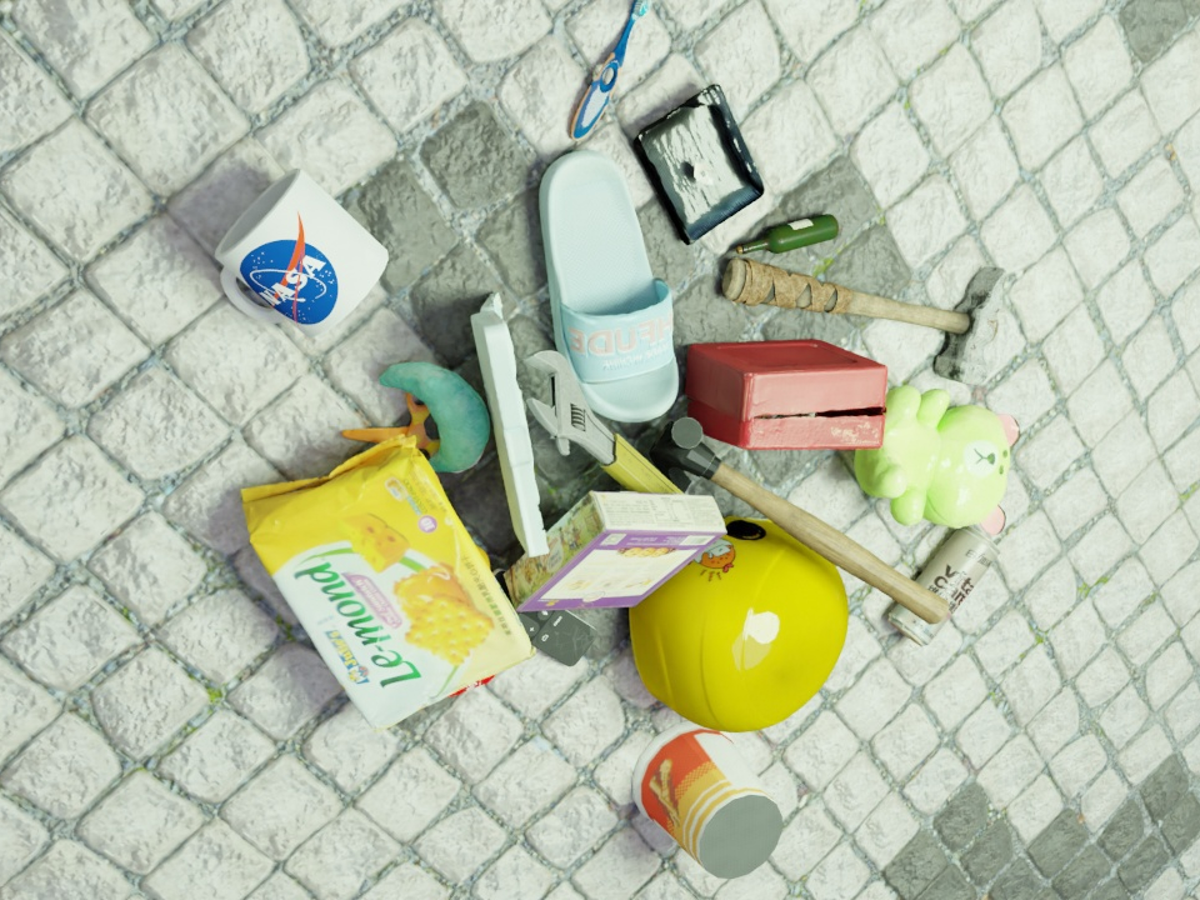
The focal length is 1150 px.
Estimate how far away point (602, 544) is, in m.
0.997
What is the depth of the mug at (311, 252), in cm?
87.3
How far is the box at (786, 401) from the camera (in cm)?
105.9
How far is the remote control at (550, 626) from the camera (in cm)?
107.3
